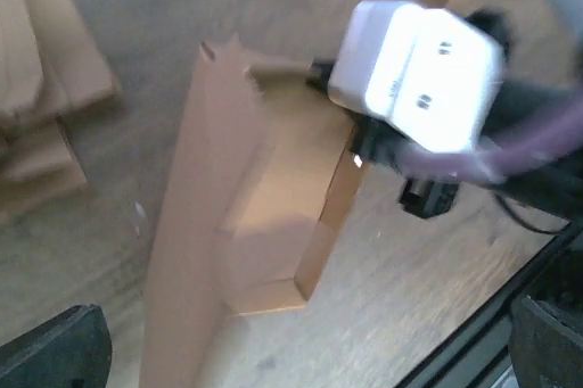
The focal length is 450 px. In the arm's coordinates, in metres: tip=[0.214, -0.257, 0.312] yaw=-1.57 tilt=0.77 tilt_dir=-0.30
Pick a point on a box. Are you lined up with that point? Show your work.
Box: at (278, 230)
Going straight down, the gripper lands at: (208, 309)
Error right in the image ~ 0.042 m
Error up in the image ~ 0.058 m
Image right, in the arm's axes = (cos(yaw), sin(yaw)) = (cos(-1.57), sin(-1.57)) = (0.001, -1.000)
Image up, in the arm's axes = (-sin(yaw), cos(yaw)) = (1.000, 0.001)
Move = error right * image right + error up * image up = 0.042 * (0.001, -1.000) + 0.058 * (1.000, 0.001) = (0.058, -0.042) m
Goal = tip + move = (0.214, -0.257) + (0.058, -0.042) = (0.272, -0.299) m
Length of the move = sqrt(0.058**2 + (-0.042)**2) = 0.072 m
Lined up (within 0.02 m)? 0.072 >= 0.02, so no
